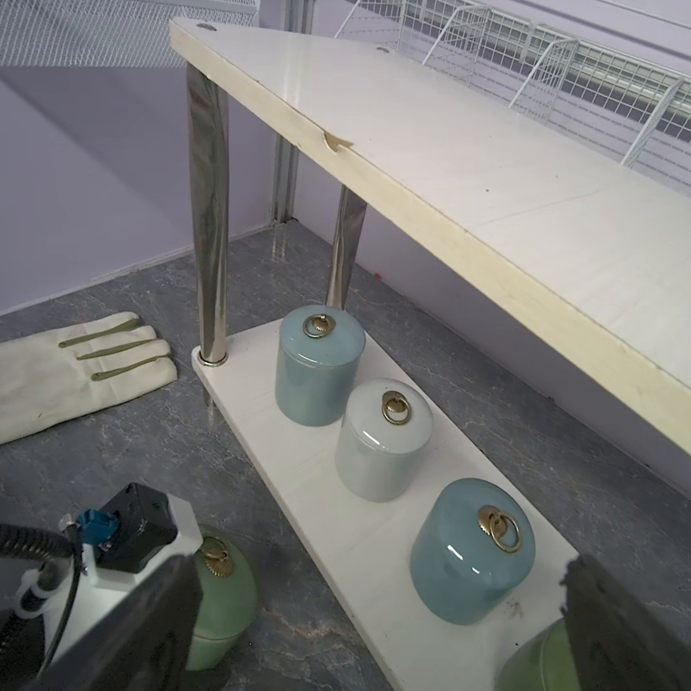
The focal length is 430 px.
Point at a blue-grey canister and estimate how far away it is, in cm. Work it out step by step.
Location: (319, 372)
Endpoints: (297, 422), (330, 307)
Size in pixels = √((330 - 297)² + (422 - 307)²) = 120 px
True size ≈ 11.1 cm
Depth = focal length · true size / size in pixels = 430 · 11.1 / 120 = 39.8 cm
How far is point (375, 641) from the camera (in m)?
0.308
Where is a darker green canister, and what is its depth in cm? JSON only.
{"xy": [532, 686], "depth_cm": 26.0}
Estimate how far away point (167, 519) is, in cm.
22.5
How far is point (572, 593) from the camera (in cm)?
9.1
